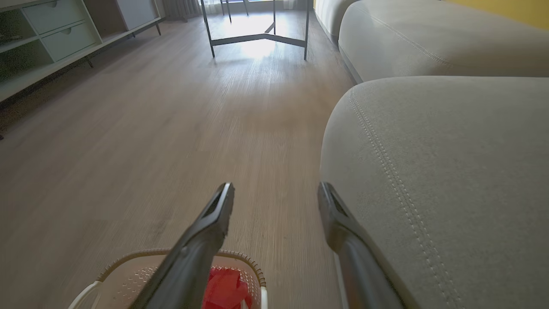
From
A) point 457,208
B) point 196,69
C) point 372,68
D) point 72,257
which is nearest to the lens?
point 457,208

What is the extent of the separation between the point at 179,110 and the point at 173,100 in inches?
5.28

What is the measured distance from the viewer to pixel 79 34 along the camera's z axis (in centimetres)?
132.1

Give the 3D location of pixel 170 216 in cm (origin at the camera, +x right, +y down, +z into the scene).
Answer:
(-29.3, 18.3, 59.6)

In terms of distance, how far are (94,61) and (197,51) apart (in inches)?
35.89

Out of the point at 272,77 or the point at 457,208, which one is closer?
the point at 457,208

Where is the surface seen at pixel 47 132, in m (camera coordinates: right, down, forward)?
(-1.096, -0.096, 0.979)

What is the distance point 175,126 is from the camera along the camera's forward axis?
37.05 inches

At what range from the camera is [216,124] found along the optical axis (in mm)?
930

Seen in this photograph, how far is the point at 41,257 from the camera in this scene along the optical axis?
1.715ft

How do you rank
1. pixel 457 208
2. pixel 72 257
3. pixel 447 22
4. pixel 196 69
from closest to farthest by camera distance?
pixel 457 208, pixel 72 257, pixel 447 22, pixel 196 69

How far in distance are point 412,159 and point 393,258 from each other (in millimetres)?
112

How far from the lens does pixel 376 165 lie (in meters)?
0.276

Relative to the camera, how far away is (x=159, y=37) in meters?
2.147

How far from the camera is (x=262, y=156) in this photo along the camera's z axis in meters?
0.759

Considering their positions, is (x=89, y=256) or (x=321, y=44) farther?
(x=321, y=44)

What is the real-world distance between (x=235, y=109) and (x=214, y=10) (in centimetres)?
255.9

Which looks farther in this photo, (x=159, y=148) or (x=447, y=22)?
(x=159, y=148)

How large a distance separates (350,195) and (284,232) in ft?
0.878

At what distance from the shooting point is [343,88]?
1105 millimetres

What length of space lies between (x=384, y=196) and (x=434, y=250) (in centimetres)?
7.5

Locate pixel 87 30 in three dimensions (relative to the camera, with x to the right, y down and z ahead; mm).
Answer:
(-1264, -830, 1372)

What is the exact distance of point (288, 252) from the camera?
0.501m
